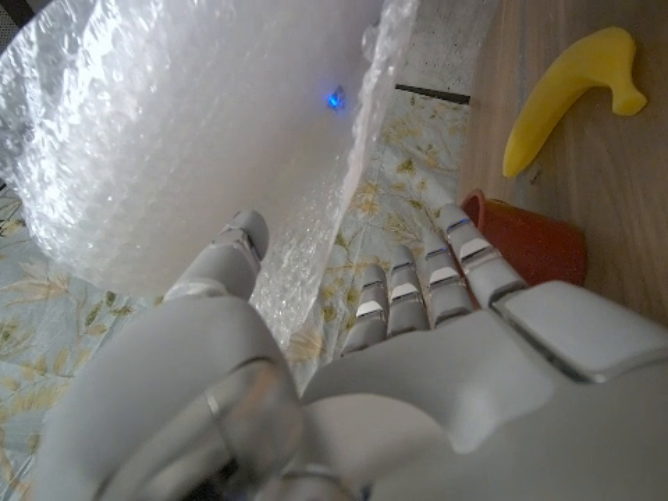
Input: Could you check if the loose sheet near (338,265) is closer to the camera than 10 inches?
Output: No.
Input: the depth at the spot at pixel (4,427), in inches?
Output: Approx. 17.2 inches.
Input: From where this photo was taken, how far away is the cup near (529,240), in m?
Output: Approx. 0.203 meters.
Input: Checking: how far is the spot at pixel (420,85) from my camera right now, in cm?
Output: Approx. 89.8 centimeters.
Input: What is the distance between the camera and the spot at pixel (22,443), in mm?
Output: Approx. 428 millimeters.
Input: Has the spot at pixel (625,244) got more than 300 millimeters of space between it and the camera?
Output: No.
